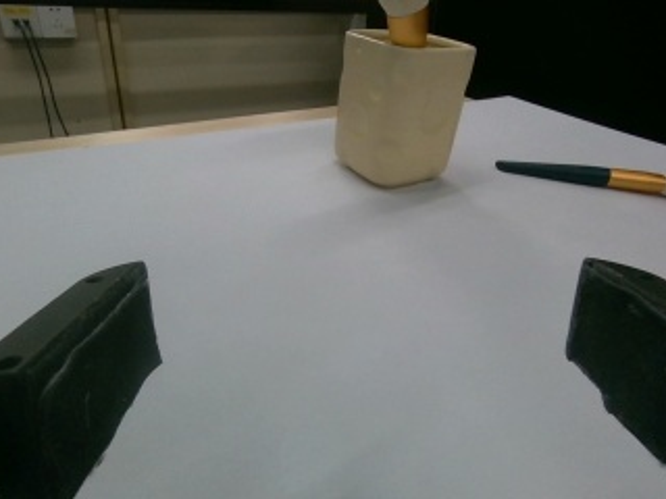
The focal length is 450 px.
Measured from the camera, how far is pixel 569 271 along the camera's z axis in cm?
29.6

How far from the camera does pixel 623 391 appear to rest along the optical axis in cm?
8.2

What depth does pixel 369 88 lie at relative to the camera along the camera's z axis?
0.338m

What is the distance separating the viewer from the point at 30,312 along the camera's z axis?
0.214 m

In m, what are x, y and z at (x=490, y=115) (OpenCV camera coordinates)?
(0.205, -0.176, 0.597)

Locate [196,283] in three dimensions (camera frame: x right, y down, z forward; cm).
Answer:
(-7.5, 1.9, 24.6)

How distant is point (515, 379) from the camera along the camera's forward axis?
0.693 ft

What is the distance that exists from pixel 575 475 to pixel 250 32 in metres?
1.629

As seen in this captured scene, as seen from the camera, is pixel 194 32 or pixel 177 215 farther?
pixel 194 32

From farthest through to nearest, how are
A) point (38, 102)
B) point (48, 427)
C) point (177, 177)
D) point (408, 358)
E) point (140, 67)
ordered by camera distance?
1. point (140, 67)
2. point (38, 102)
3. point (177, 177)
4. point (408, 358)
5. point (48, 427)

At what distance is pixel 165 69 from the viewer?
1.414 m

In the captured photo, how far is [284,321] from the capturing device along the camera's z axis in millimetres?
229

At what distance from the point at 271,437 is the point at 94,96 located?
1441 millimetres

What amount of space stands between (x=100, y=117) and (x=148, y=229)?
1.290 metres

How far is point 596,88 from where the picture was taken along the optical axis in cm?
88.6

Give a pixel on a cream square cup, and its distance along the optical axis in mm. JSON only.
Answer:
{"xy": [402, 104], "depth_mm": 330}

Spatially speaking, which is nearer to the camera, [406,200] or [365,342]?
[365,342]

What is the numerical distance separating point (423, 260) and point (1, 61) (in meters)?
1.345
